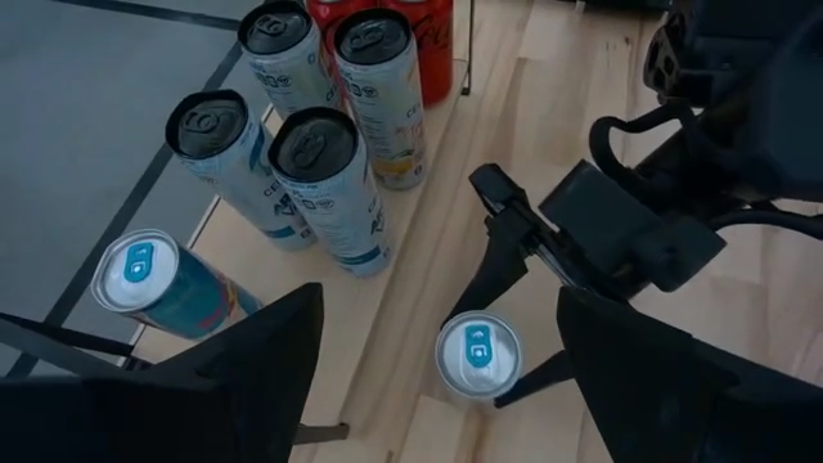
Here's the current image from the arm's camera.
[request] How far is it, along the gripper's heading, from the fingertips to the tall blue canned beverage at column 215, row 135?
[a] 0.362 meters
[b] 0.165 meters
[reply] [b]
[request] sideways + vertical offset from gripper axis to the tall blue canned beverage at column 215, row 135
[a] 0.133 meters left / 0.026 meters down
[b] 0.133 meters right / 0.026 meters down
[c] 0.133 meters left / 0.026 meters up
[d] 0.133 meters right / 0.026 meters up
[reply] [c]
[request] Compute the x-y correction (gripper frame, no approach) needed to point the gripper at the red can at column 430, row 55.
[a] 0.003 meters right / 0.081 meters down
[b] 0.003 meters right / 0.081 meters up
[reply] [b]
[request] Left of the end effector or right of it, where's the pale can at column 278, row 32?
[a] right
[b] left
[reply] [b]
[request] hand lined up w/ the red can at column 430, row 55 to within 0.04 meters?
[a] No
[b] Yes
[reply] [a]
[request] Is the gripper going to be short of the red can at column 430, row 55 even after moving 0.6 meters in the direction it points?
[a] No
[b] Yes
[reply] [a]
